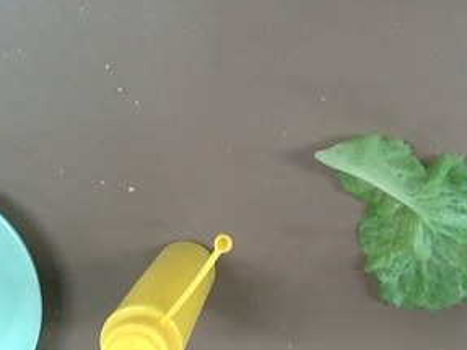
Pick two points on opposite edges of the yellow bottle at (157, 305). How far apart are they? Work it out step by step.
Actual span ≈ 4.4 cm
Edges: (129, 293), (194, 322)
Span in pixels = √((194 - 129)² + (322 - 293)²) = 71 px
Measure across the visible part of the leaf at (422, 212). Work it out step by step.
Actual span ≈ 13.8 cm
Edges: (390, 139), (462, 299)
Span in pixels = √((462 - 390)² + (299 - 139)²) = 175 px
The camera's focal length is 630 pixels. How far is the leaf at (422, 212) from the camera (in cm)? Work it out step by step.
Depth = focal length × actual span / span in pixels = 630 × 13.8 / 175 = 49.7 cm
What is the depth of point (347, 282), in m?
0.498
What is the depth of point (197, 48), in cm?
47.5
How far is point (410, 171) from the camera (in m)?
0.465
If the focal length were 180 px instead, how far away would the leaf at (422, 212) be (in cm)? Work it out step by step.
Depth = focal length × actual span / span in pixels = 180 × 13.8 / 175 = 14.2 cm
